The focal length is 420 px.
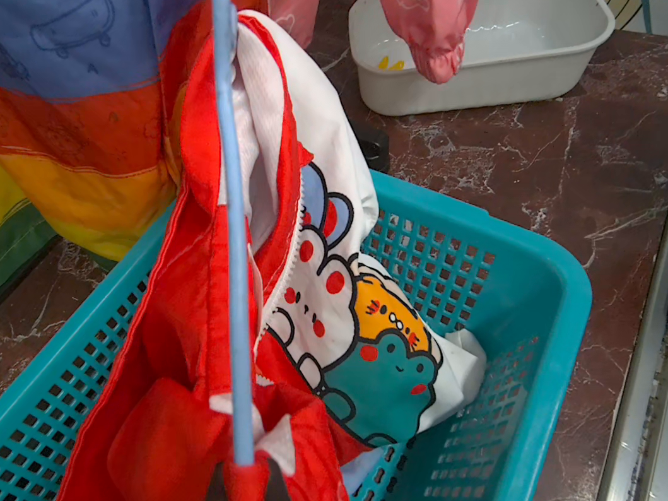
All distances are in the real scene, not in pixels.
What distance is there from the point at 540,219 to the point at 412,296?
15.5cm

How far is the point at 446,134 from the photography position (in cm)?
49.0

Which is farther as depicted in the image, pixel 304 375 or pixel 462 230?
pixel 462 230

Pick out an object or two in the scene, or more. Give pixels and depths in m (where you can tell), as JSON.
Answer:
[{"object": "teal basket", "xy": [557, 318], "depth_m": 0.258}, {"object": "blue hanger", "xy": [235, 252]}, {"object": "red jacket", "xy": [184, 330]}]

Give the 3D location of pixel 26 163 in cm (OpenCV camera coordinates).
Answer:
(-21.7, -5.8, 26.1)

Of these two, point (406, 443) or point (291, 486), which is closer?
point (291, 486)

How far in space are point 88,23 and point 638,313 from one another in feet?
1.379

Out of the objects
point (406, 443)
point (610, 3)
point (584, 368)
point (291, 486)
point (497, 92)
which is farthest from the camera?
point (610, 3)

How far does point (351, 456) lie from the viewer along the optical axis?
0.968 ft

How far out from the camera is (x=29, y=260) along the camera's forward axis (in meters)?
0.390

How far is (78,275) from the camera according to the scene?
0.404 metres

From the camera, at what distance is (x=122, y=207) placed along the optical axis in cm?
29.0

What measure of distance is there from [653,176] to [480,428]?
310 millimetres

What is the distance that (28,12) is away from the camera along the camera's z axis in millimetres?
174

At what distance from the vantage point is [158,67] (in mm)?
217

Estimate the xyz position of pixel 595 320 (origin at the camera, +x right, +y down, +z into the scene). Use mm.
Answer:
(192, 49, 375)

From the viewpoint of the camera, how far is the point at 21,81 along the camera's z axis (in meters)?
0.203

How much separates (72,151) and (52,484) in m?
0.216
